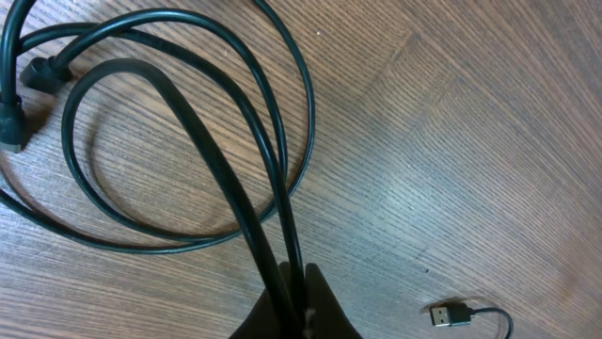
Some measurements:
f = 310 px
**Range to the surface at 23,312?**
Roughly 0.144 m.

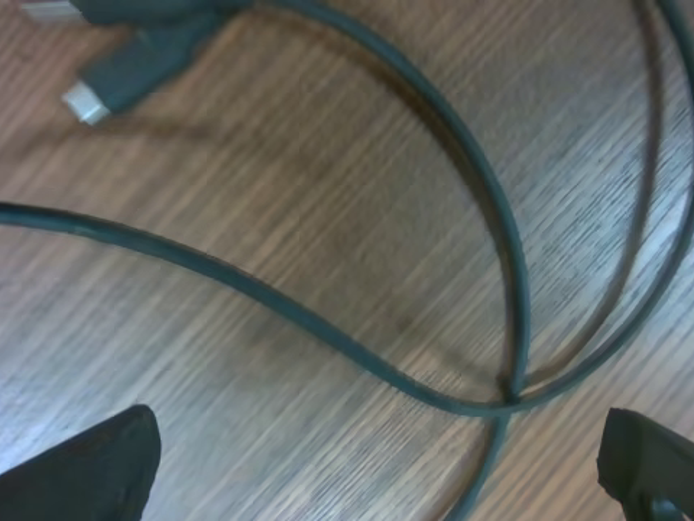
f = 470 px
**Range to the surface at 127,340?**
Roughly 0.128 m.

